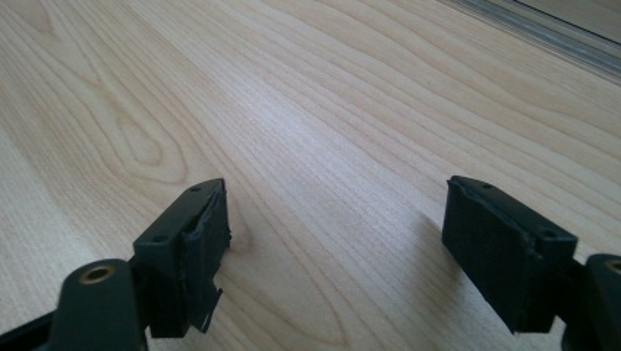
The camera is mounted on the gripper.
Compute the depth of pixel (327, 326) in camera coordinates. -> The picture puts pixel (327, 326) at a depth of 9.2 cm.
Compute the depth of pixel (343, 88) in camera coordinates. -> The picture puts pixel (343, 88) at a depth of 13.8 cm.
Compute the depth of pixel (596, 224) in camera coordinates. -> The picture puts pixel (596, 224) at a depth of 10.7 cm.
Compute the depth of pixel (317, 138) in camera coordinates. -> The picture puts pixel (317, 138) at a depth of 12.5 cm.
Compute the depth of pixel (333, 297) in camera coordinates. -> The picture puts pixel (333, 297) at a depth of 9.6 cm.
